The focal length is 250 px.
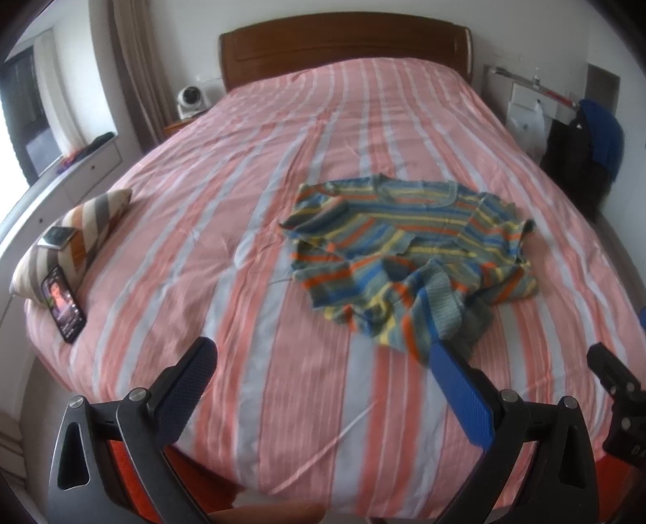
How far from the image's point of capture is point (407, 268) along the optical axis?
0.966 ft

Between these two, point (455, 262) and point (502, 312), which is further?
point (455, 262)

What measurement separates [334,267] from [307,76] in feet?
5.07

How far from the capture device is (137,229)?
43.9 cm

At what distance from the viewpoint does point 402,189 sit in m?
0.46

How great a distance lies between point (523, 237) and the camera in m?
0.33

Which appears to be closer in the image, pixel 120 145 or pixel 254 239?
pixel 254 239

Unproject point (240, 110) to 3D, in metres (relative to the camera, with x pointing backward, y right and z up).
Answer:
(-1.052, -0.405, 0.751)

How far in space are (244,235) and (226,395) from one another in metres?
0.25

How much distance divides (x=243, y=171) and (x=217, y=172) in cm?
7.9

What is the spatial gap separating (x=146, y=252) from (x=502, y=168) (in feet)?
2.72

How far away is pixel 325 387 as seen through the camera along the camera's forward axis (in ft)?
0.77

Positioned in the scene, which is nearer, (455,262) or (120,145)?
(455,262)

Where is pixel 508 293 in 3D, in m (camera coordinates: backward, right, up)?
(-0.270, 0.244, -0.040)

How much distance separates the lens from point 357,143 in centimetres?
62.8

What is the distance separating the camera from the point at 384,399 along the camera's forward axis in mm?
221

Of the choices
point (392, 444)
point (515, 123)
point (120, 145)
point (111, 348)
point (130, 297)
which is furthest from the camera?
point (120, 145)

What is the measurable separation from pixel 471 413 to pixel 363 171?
1.682 feet

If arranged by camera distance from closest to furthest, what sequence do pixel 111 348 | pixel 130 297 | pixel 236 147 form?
1. pixel 111 348
2. pixel 130 297
3. pixel 236 147

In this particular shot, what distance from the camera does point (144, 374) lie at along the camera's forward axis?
0.24m

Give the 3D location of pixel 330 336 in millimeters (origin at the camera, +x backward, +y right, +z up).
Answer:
(-270, 8, -82)

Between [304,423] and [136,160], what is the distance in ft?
7.83

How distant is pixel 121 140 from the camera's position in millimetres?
1440
